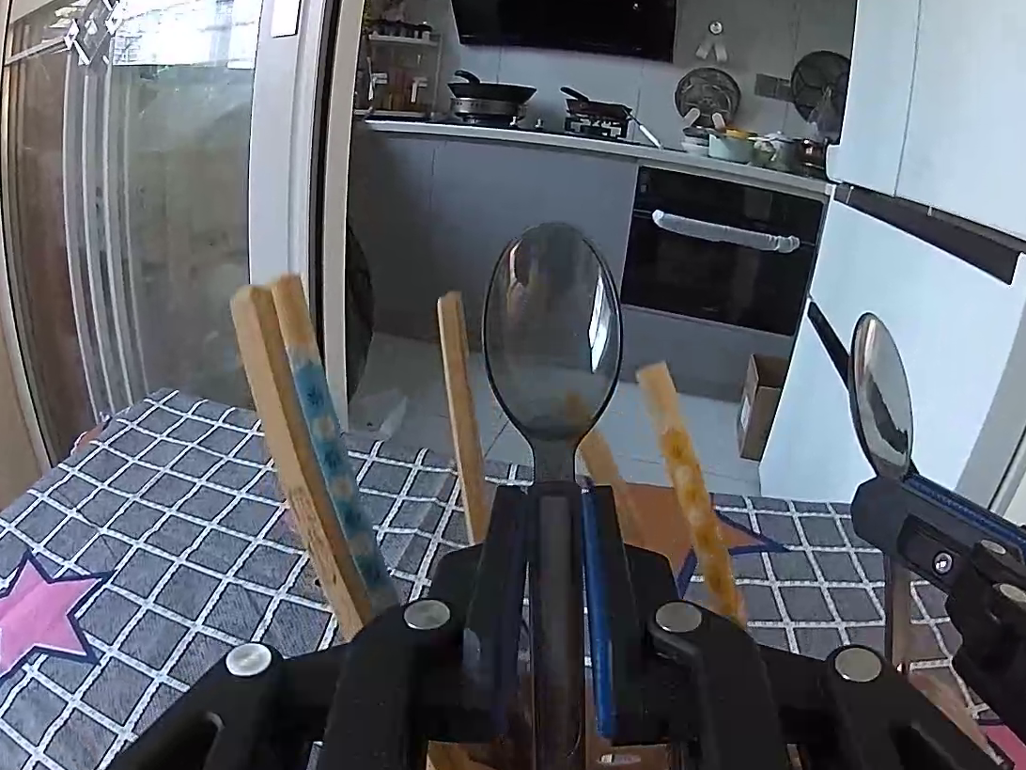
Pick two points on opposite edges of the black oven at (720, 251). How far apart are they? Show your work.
Actual size ≈ 45.5 cm
Endpoints: (707, 321), (734, 181)
Size in the image = √((734 − 707)² + (321 − 181)²) = 143 px
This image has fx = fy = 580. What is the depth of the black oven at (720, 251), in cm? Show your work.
Distance from the camera = focal length × actual size ÷ size in the image = 580 × 45.5 ÷ 143 = 184.5 cm
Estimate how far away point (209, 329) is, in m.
0.596
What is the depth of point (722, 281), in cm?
178.5
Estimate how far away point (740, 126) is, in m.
2.043
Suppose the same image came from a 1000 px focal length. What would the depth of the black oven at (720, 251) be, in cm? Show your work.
Distance from the camera = focal length × actual size ÷ size in the image = 1000 × 45.5 ÷ 143 = 318.2 cm
